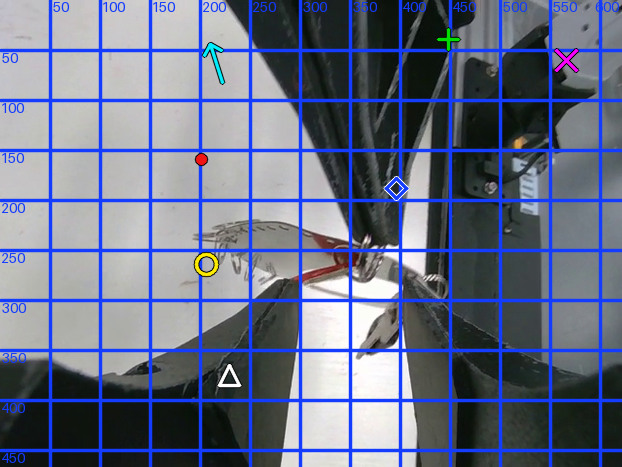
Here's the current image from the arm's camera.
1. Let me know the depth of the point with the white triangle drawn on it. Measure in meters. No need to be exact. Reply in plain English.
Its depth is about 0.07 m.
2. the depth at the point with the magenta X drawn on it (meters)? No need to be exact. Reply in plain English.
About 0.37 m.
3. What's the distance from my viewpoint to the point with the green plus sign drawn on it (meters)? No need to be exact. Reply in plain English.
About 0.14 m.
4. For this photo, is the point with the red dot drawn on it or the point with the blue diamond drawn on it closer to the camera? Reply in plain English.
Looks like the point with the blue diamond drawn on it.
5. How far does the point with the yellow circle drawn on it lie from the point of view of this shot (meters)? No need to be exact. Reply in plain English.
About 0.39 m from the camera.
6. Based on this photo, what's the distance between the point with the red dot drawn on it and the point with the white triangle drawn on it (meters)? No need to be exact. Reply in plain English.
About 0.37 m.
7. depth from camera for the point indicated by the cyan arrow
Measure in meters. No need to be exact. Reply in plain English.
The point indicated by the cyan arrow sits about 0.45 m away.
